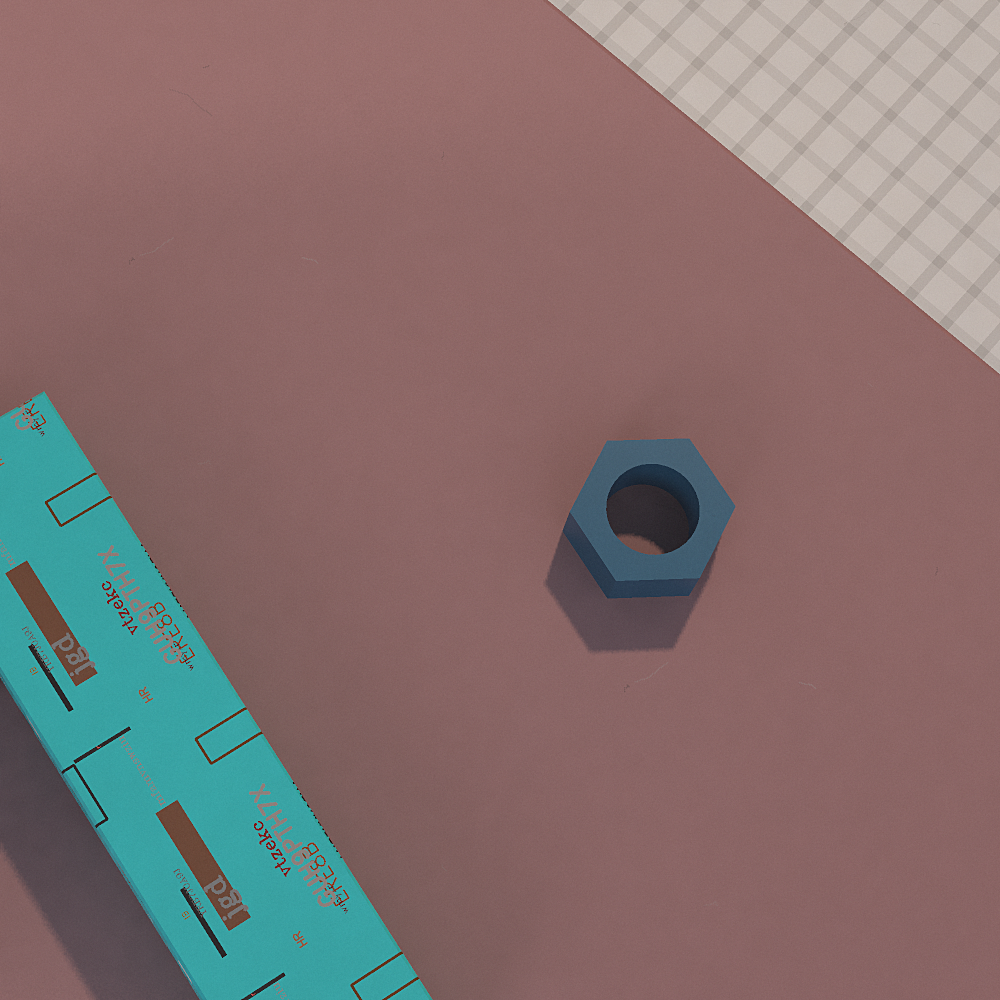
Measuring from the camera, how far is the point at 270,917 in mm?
670

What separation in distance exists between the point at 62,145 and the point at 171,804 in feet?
0.643

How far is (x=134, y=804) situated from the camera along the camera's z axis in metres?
0.675

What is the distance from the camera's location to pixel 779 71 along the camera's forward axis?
5.965 ft

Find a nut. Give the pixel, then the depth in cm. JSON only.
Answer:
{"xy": [669, 475], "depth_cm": 72.9}

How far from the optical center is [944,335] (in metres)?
0.761

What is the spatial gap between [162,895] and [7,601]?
8.4 centimetres

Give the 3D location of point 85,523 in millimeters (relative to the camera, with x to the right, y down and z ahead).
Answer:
(-106, 6, 693)

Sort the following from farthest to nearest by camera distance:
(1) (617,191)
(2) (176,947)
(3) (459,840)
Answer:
(1) (617,191)
(3) (459,840)
(2) (176,947)

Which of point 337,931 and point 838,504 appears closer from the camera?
point 337,931

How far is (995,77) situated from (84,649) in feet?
4.157

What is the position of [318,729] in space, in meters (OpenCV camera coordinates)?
(-0.048, 0.061, 0.718)

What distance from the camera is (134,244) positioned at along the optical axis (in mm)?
750

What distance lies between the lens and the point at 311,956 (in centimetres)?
66.9

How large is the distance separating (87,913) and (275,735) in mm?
67

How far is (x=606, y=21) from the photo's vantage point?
1.818 meters

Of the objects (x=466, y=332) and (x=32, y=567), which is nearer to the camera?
(x=32, y=567)

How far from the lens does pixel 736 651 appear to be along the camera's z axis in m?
0.732
